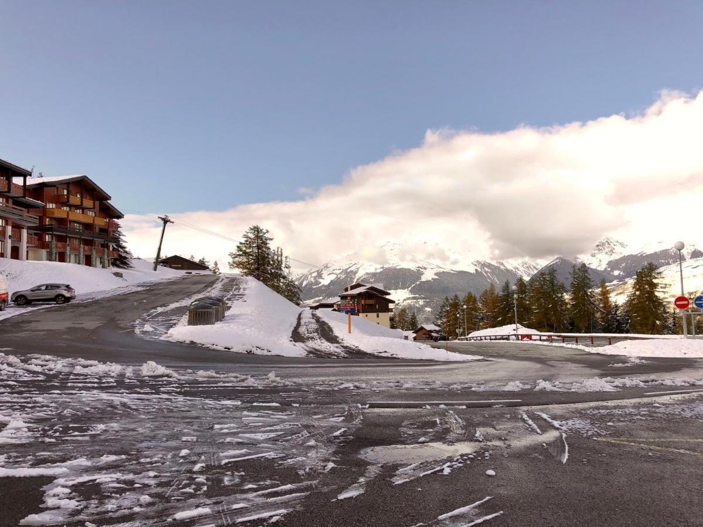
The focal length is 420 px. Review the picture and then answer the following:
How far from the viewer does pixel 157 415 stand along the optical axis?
6.95 metres

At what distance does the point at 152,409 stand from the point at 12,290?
35972mm

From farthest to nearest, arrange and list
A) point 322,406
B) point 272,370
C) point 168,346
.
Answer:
1. point 168,346
2. point 272,370
3. point 322,406

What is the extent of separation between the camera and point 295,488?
4.20 m

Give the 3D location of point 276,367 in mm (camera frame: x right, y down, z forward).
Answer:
(-2488, 3437, 13914)

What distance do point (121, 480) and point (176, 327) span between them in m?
19.1

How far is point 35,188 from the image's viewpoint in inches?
2207

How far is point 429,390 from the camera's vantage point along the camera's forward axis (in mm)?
10070

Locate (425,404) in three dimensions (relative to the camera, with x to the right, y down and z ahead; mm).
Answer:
(1482, 2818, 8422)

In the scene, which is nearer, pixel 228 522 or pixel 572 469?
pixel 228 522

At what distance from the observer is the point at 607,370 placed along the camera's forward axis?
48.9 ft

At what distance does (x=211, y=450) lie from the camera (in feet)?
17.5

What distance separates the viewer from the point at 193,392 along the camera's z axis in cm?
908

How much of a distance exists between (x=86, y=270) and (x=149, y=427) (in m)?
44.6

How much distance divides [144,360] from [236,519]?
11.8m

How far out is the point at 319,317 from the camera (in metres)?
35.5

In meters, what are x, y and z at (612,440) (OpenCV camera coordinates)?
(3.75, 2.54, 6.04)

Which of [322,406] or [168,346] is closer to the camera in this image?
[322,406]

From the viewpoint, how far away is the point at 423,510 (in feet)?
12.5

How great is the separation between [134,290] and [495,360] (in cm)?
3326

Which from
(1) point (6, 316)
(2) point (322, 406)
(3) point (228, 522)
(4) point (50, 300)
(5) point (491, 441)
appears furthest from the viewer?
(4) point (50, 300)

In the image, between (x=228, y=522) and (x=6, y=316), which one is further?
(x=6, y=316)

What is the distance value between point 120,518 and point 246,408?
13.5ft
